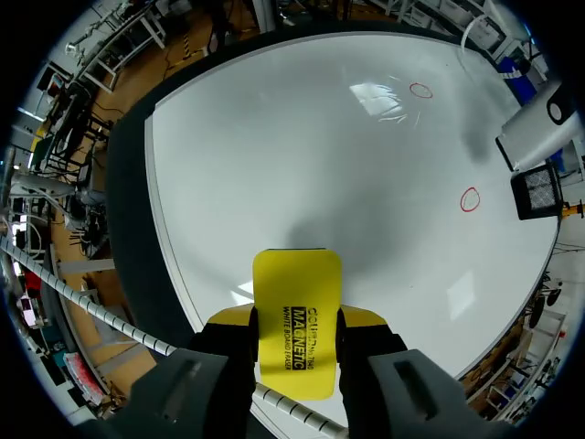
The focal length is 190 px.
What's the length of the vector from the spot at pixel 376,187 to the spot at pixel 287,160, in millimeters?
90 mm.
From where this photo was taken, how far away is the spot at pixel 287,160, in millimeters?
180 mm.
quick q: the spot at pixel 200,229 under 110 mm from the cam? Write 1 for yes and 0 for no.
0
Camera-to-spot at pixel 191,221 range, in millimeters?
181 mm.
